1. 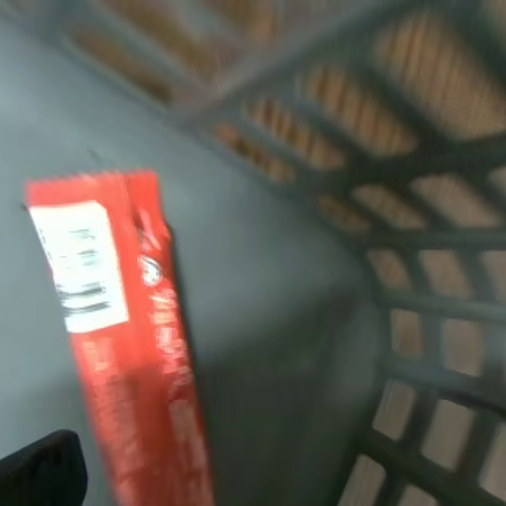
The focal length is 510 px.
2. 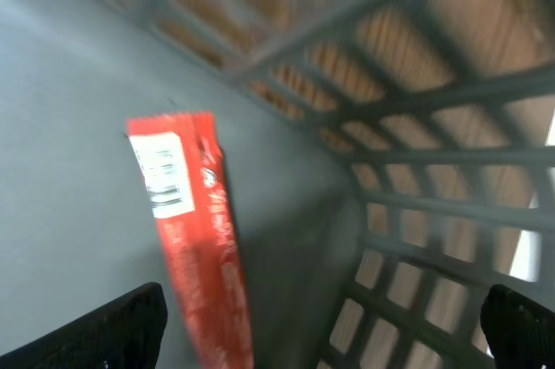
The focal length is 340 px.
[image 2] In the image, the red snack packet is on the left.
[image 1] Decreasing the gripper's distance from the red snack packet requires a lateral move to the left.
